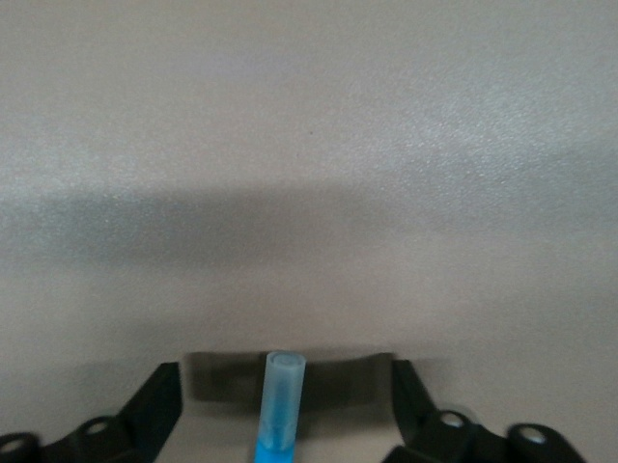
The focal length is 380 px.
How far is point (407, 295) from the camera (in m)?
0.146
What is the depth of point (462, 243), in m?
0.143
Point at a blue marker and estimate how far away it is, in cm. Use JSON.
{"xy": [277, 405], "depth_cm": 14.1}
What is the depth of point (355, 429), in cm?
15.2
